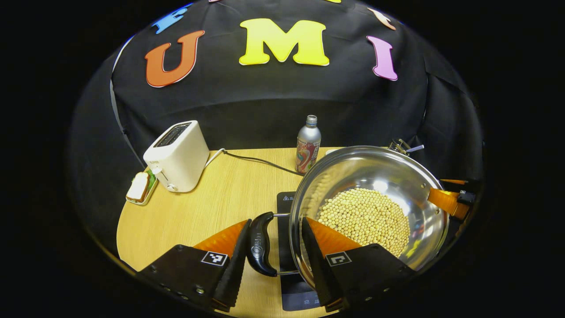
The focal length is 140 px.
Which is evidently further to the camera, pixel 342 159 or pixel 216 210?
pixel 216 210

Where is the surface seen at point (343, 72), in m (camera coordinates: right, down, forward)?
(0.249, -0.404, 0.417)

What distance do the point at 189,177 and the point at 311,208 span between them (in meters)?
0.330

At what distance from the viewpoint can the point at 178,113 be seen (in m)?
0.447

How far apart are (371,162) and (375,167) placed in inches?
0.59

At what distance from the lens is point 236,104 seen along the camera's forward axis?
0.486 metres

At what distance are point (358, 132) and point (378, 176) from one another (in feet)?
1.465

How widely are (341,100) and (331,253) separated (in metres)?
0.594

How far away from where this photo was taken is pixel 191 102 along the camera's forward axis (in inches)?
17.16

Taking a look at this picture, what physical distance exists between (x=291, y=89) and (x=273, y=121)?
0.166 metres

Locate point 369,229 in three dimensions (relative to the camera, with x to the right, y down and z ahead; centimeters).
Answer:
(13.0, 11.3, 15.6)

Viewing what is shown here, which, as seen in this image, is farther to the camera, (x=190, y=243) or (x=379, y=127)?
(x=379, y=127)

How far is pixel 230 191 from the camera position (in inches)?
13.96

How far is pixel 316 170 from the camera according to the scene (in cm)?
18.1

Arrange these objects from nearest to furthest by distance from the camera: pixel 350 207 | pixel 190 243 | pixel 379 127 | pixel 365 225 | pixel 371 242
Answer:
pixel 371 242 → pixel 365 225 → pixel 350 207 → pixel 190 243 → pixel 379 127

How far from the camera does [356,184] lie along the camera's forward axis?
0.729 ft

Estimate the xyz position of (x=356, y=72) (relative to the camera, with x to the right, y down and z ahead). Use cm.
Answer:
(30.9, -41.3, 40.5)

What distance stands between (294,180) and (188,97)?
539mm

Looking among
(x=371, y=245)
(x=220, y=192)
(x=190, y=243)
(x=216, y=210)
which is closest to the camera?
(x=371, y=245)

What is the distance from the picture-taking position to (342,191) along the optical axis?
0.717 ft

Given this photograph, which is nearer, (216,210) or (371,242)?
(371,242)

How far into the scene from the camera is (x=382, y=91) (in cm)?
43.3

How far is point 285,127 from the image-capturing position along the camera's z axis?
58.5 centimetres
